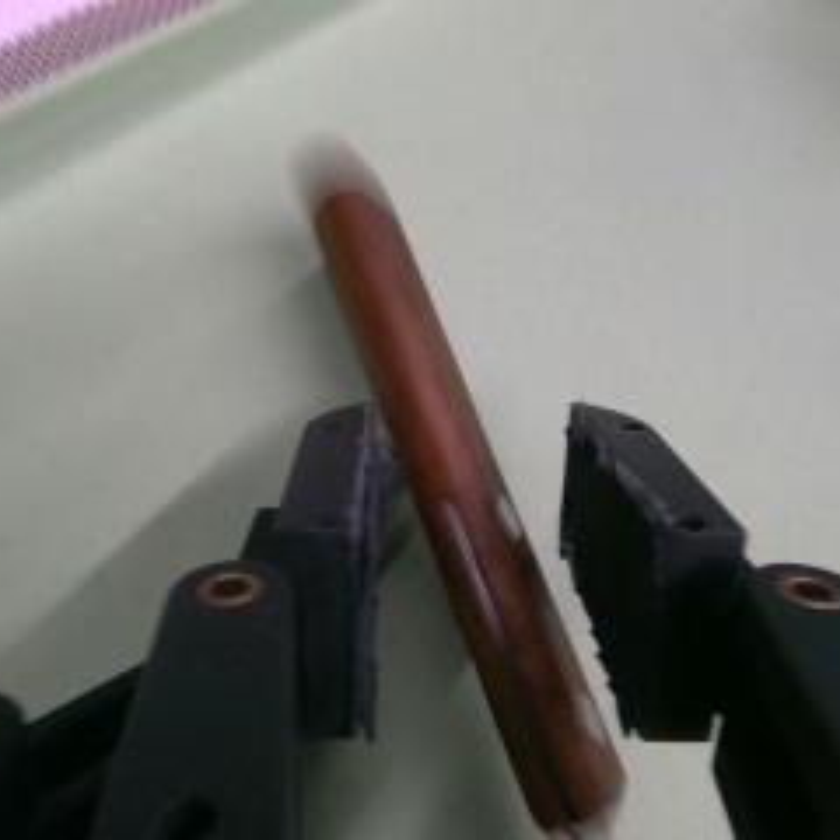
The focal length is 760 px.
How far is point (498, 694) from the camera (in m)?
0.086
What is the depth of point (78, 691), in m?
0.094
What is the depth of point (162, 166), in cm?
13.3
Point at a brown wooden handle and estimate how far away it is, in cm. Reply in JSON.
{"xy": [561, 757], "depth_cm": 8.2}
